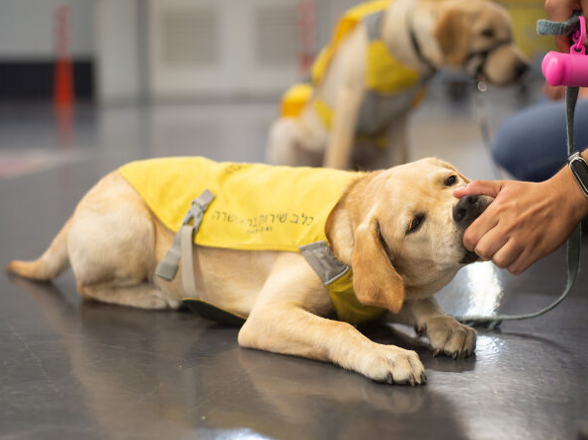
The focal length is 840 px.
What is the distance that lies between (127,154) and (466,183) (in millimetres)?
4237

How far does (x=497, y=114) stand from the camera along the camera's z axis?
8.25 metres

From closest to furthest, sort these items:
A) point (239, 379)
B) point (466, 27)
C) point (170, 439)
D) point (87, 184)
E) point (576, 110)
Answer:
point (170, 439) → point (239, 379) → point (576, 110) → point (466, 27) → point (87, 184)

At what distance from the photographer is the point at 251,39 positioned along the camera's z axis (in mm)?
13596

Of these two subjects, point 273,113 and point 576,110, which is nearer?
point 576,110

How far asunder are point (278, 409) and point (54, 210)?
8.45 feet

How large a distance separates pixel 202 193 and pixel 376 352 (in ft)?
2.47

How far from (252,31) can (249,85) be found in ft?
2.87

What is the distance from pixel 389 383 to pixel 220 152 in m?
4.22

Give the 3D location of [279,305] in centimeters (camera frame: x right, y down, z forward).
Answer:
(-3, 19, 188)

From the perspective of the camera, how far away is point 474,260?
1779mm

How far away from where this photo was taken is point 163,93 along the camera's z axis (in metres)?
14.0

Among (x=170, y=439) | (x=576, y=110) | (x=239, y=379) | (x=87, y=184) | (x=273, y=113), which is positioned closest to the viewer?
(x=170, y=439)

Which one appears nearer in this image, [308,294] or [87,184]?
[308,294]

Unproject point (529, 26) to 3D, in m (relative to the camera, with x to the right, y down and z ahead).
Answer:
(2.23, -1.84, 7.91)

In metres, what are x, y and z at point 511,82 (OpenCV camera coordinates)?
(1.01, -0.64, 3.87)

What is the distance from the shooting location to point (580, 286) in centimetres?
243

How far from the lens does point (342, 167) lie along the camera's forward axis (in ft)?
13.1

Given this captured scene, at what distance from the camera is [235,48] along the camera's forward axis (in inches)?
537

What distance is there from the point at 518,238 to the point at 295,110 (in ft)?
9.92

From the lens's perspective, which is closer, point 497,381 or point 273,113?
point 497,381

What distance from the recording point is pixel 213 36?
13.7 meters

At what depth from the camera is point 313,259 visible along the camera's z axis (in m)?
1.91
